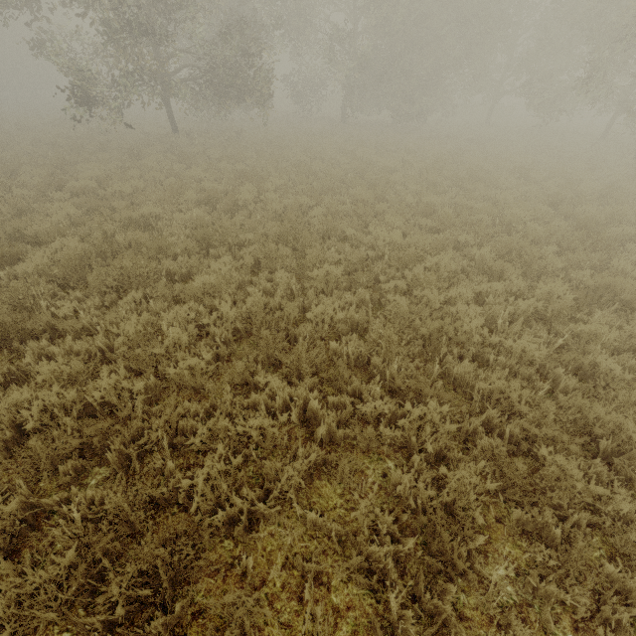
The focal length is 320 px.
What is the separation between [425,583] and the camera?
8.48ft

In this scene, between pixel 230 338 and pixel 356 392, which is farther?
pixel 230 338

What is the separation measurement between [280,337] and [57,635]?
3414mm

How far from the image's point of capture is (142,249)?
21.7 ft

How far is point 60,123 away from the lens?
74.9 feet

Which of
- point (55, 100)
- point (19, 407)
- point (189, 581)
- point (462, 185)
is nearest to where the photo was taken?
point (189, 581)

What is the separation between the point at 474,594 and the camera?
2635 millimetres

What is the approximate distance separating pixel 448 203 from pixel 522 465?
367 inches

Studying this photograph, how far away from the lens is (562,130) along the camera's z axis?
25.0 m

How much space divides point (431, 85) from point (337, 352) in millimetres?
29633

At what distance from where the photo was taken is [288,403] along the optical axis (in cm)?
389

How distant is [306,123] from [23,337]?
2712 centimetres

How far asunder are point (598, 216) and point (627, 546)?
910 cm

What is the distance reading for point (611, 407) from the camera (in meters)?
3.72

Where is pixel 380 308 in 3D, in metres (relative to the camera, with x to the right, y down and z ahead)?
(1.16, -0.18, 5.95)

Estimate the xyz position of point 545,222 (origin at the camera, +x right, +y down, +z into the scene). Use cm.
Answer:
(657, -277, 920)

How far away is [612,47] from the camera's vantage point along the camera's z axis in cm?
1606

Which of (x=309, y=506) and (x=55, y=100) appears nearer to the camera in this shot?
(x=309, y=506)

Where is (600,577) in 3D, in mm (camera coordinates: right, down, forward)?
(2408, 2214, 2709)

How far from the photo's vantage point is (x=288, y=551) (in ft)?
9.36

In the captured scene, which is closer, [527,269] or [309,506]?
[309,506]

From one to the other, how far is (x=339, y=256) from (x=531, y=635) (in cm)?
597

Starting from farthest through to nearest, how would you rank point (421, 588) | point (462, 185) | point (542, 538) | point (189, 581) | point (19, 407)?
1. point (462, 185)
2. point (19, 407)
3. point (542, 538)
4. point (189, 581)
5. point (421, 588)
